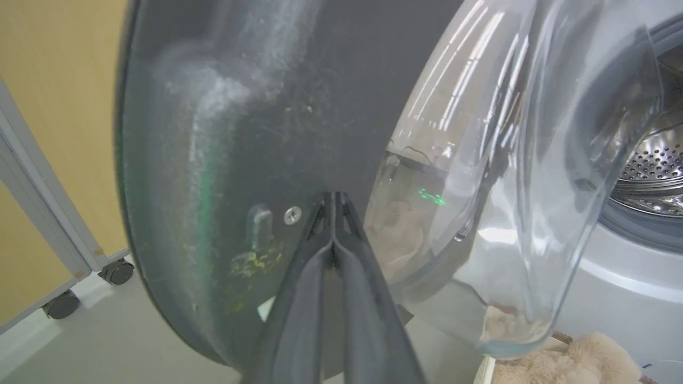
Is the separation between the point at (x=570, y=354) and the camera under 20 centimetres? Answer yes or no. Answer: no
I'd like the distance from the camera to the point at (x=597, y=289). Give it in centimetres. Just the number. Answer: 43.4
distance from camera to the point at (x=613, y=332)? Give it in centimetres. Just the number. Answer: 44.3
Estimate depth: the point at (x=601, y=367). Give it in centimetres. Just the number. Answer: 36.3
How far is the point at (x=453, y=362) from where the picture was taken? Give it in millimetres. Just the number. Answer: 524
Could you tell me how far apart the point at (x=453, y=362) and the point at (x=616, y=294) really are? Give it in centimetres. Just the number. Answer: 31.8
